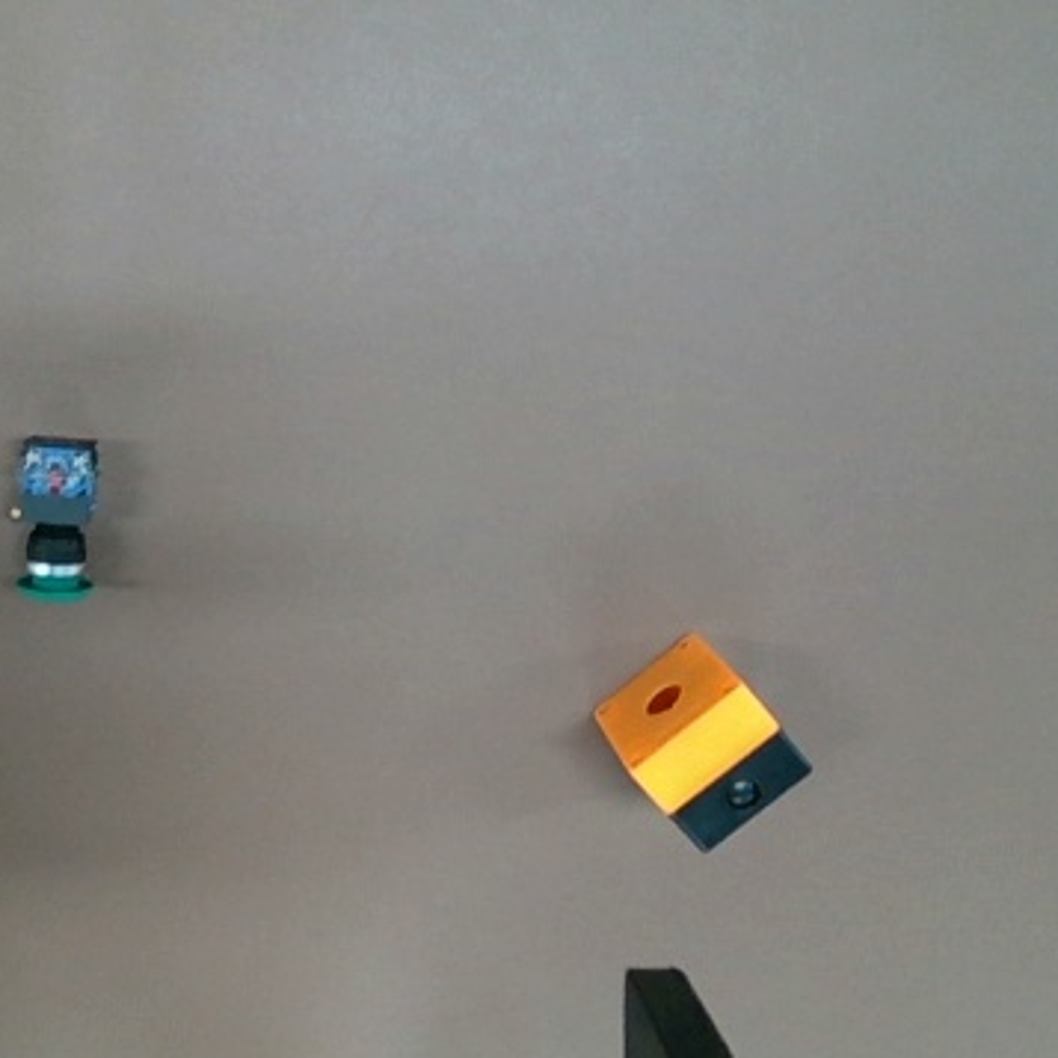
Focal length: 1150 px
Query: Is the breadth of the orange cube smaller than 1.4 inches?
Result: No
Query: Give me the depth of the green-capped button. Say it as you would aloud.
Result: Twenty-two inches
